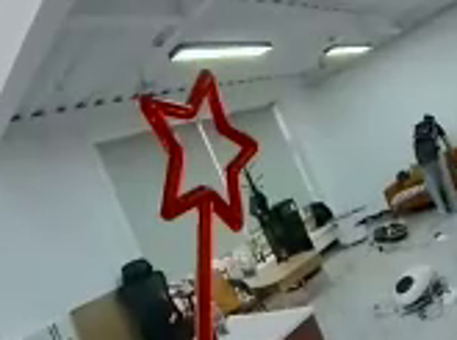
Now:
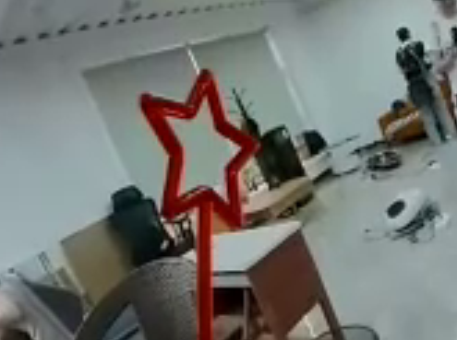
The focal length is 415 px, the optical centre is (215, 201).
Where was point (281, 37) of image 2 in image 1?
[287, 111]
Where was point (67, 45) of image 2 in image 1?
[83, 119]
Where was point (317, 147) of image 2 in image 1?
[324, 219]
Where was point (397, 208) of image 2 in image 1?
[405, 284]
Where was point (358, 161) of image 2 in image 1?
[365, 232]
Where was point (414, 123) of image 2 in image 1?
[420, 193]
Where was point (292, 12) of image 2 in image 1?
[298, 87]
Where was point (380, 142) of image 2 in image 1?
[386, 213]
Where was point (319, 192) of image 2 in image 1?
[327, 264]
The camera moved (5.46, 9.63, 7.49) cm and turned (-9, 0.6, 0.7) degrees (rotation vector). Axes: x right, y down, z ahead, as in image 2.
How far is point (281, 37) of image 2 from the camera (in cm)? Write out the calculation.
Match in image 1: (287, 111)
Lens distortion: too large to triangulate
Estimated depth ≈ 576.5 cm
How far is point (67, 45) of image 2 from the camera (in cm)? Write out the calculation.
Match in image 1: (83, 119)
Lens distortion: too large to triangulate
Estimated depth ≈ 413.7 cm
